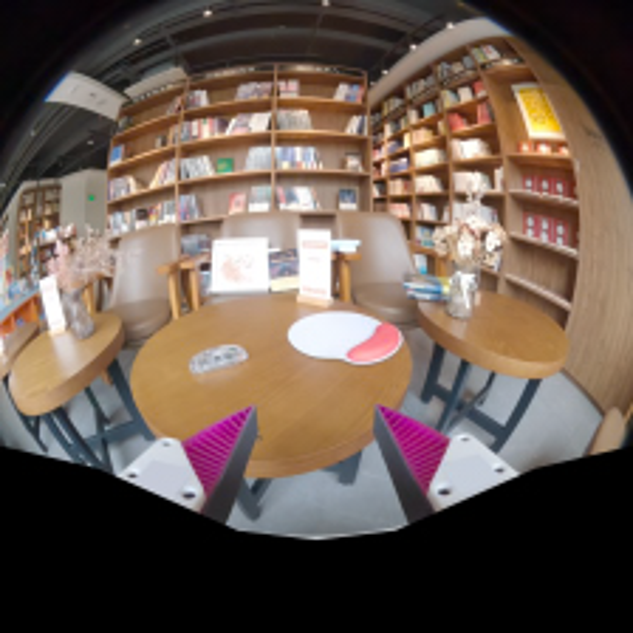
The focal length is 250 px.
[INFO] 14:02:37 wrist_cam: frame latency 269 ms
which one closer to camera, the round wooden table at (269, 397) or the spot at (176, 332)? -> the round wooden table at (269, 397)
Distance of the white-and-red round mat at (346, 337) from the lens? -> 0.540 m
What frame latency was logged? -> The logged frame latency was 269 ms.
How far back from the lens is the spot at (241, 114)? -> 1.545 m
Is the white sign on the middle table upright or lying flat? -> Upright.
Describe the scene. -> A gripper with magenta-lined fingers faces a round wooden table holding a white-and-red mat and a small grey patterned object. Smaller tables with dried flowers stand on either side, with brown chairs behind. Tall wooden shelves full of books line the walls.
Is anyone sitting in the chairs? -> No, nobody is.
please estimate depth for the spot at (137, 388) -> 0.344 m
